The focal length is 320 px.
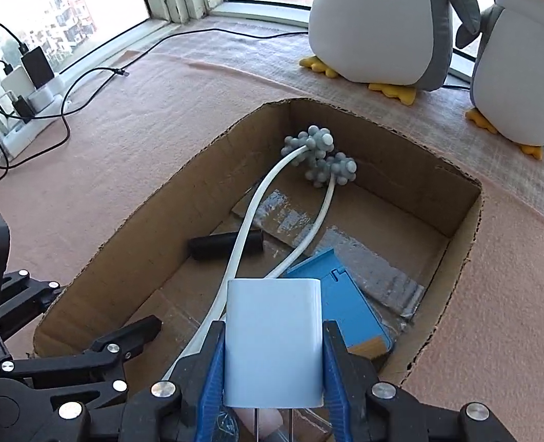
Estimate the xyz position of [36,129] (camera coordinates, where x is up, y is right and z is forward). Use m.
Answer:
(0.149, -0.360, 0.375)

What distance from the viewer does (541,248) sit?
201 mm

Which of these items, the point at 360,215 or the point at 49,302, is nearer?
the point at 49,302

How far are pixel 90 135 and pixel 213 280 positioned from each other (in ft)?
0.922

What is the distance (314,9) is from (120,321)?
375mm

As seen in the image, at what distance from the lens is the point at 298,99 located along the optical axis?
0.227 meters

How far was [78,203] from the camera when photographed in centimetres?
28.3

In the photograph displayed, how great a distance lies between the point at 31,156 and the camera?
13.95 inches

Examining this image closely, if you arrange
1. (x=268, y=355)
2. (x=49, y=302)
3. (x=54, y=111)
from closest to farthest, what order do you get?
1. (x=268, y=355)
2. (x=49, y=302)
3. (x=54, y=111)

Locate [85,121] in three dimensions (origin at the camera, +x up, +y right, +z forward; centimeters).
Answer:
(14.5, -25.8, 37.4)

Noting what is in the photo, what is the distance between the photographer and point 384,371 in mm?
151

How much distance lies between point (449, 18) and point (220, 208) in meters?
0.307

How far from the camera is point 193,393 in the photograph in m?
0.073

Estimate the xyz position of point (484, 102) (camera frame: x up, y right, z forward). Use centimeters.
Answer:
(13.5, 22.9, 27.1)

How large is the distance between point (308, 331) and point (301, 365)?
0.013 metres

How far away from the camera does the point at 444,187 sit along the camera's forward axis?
0.188m

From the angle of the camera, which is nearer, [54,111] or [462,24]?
[462,24]

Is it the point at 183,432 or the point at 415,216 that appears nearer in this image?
the point at 183,432

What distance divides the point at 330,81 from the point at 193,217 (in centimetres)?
24.6

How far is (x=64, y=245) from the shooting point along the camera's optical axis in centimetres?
25.6

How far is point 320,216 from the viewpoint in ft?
0.711

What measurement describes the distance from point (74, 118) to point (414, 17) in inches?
18.00

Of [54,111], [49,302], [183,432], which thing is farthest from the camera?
[54,111]
